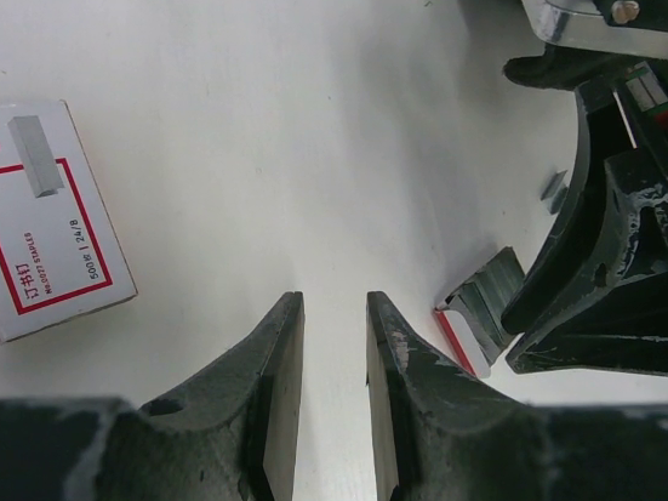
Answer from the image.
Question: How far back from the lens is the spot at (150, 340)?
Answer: About 7.0 in from the camera.

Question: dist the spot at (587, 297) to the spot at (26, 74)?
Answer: I get 8.1 in.

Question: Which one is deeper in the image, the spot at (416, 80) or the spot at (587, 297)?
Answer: That would be the spot at (416, 80).

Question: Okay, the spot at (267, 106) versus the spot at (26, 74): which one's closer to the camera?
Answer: Should be the spot at (26, 74).

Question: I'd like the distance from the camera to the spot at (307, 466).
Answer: Approximately 7.9 in.

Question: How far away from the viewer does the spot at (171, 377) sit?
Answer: About 7.0 in.

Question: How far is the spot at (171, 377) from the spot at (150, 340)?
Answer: Looks like 0.6 in.

